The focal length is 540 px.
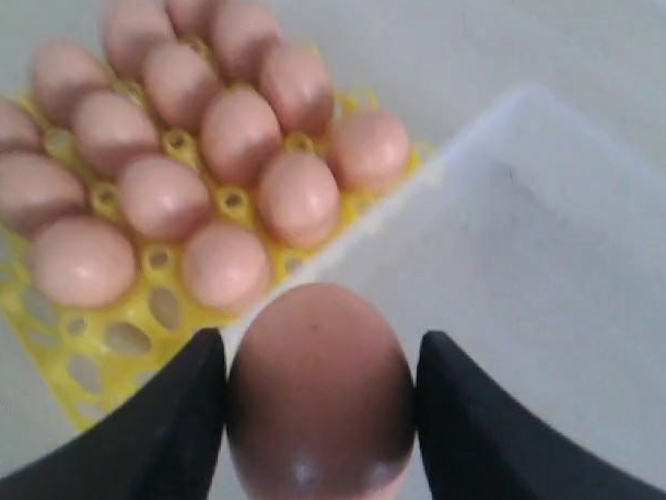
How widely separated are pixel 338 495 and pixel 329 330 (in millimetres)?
30

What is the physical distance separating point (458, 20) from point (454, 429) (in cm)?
38.5

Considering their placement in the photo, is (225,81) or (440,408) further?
(225,81)

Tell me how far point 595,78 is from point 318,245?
0.254m

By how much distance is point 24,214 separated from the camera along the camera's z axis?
26.6 centimetres

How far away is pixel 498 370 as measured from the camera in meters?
0.298

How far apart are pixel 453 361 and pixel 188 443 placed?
0.160 feet

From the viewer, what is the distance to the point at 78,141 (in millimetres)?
288

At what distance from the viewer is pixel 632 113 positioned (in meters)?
0.372

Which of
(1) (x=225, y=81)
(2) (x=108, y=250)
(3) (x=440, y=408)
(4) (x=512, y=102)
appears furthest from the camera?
(4) (x=512, y=102)

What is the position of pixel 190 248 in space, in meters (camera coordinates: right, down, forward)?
(-0.067, -0.001, 0.254)

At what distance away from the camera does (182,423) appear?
87 mm

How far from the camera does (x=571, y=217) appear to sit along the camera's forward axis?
1.108 feet

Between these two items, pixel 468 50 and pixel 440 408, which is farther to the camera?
pixel 468 50

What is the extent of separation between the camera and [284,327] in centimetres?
11.5

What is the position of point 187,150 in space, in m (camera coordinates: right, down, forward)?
(-0.078, -0.054, 0.287)

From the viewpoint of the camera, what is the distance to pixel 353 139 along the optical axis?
289 millimetres

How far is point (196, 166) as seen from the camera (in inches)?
11.26

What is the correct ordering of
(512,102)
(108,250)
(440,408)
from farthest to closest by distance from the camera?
1. (512,102)
2. (108,250)
3. (440,408)

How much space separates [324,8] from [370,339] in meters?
0.369

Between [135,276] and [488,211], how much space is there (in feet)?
0.695

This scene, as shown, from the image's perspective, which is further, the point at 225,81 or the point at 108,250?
the point at 225,81

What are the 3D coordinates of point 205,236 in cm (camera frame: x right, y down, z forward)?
(-6.1, -0.6, 25.5)
